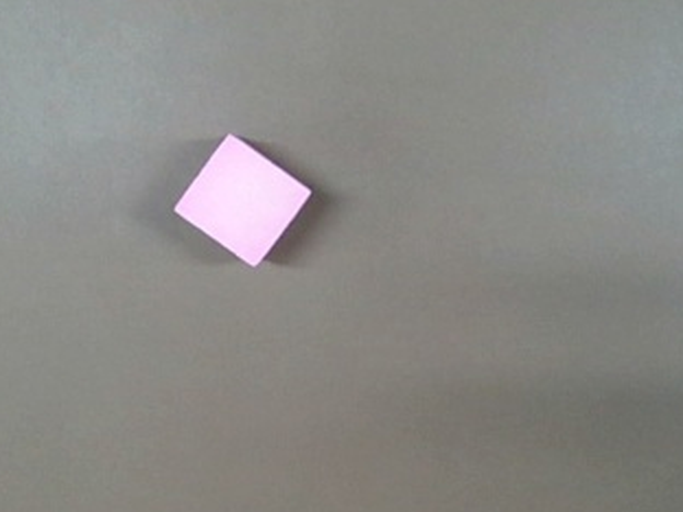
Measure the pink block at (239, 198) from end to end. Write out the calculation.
True size ≈ 6.3 cm
Endpoints: (202, 171), (284, 231)
Size in the image = √((284 - 202)² + (231 - 171)²) = 102 px
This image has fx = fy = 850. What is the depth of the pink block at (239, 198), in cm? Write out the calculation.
Distance = focal length · true size / size in the image = 850 · 6.3 / 102 = 52.5 cm
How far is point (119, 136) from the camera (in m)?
0.586
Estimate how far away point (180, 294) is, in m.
0.601
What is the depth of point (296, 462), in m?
0.616
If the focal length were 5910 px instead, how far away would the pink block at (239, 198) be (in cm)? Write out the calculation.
Distance = focal length · true size / size in the image = 5910 · 6.3 / 102 = 365.0 cm
